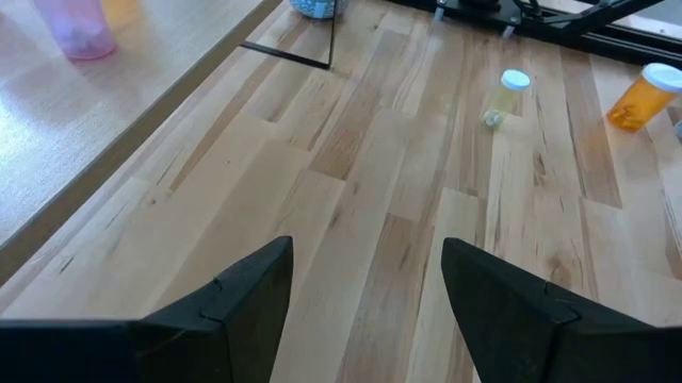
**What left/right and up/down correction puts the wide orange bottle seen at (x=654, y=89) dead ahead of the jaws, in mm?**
Right 323 mm / up 36 mm

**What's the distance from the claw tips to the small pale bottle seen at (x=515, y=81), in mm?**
About 309 mm

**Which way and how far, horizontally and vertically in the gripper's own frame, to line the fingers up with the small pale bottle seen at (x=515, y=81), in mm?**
Right 159 mm / up 45 mm

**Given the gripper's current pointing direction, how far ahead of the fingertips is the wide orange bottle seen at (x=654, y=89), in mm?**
About 288 mm

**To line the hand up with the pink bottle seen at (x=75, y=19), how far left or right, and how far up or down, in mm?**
Left 147 mm / up 80 mm

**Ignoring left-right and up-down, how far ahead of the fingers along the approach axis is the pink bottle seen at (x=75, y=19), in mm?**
About 96 mm

